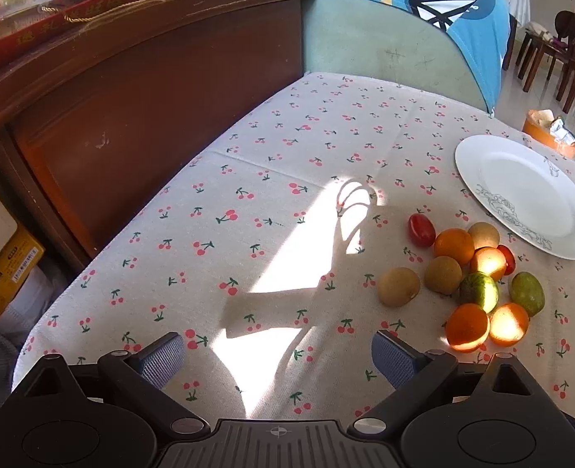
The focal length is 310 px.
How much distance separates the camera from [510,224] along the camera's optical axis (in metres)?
0.24

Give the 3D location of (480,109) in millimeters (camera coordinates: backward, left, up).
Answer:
(-399, -306, 205)

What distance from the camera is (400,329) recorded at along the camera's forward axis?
194 mm

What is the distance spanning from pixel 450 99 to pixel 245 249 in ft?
1.34

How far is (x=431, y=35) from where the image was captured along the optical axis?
0.36 meters

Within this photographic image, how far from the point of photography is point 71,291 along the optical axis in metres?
0.21

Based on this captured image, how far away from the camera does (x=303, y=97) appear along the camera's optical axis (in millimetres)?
411

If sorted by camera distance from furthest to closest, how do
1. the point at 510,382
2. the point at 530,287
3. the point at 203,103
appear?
the point at 203,103
the point at 530,287
the point at 510,382

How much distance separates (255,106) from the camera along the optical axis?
400 mm

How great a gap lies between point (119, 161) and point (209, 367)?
7.71 inches

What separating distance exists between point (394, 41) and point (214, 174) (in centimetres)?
35.3

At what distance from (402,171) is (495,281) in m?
0.14

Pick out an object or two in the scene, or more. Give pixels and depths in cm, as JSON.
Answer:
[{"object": "white plate", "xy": [525, 192], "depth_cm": 28.4}]

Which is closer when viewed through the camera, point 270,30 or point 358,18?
point 270,30

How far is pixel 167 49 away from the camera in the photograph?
23.8 cm

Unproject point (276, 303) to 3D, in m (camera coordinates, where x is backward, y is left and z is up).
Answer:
(-0.208, 0.007, -0.047)

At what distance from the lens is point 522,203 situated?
0.27 m

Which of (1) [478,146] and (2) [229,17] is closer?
(2) [229,17]
